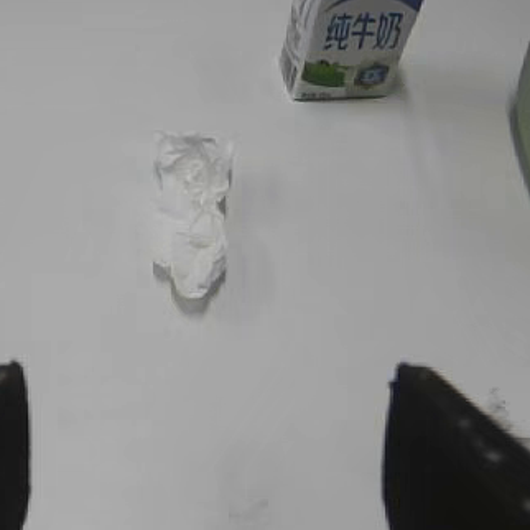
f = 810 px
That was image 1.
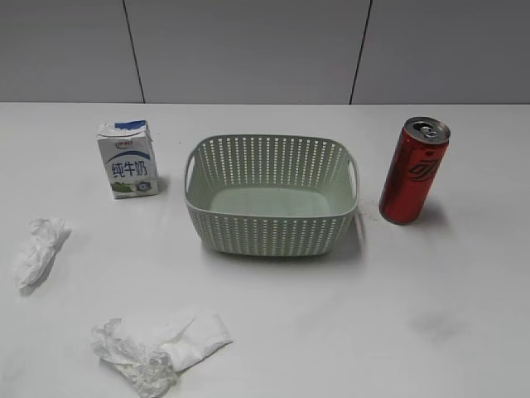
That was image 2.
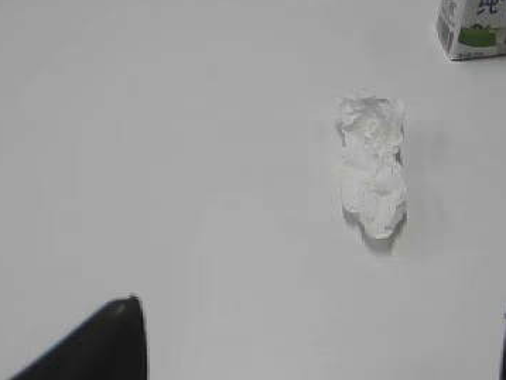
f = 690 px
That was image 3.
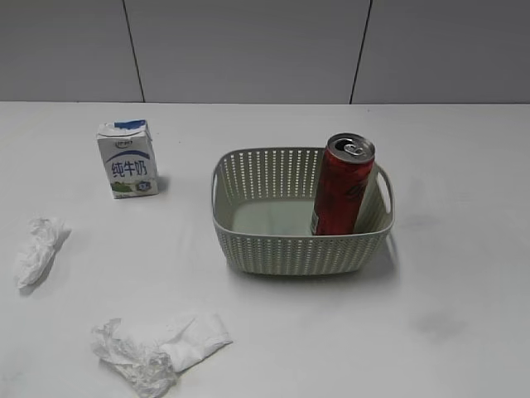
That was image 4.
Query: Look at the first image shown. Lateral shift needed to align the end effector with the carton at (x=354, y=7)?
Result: Looks like 8.8 centimetres right.
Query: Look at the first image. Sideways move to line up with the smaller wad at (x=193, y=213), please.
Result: 0.2 centimetres left, roughly.
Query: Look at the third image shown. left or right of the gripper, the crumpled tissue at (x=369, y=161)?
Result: Easy: right.
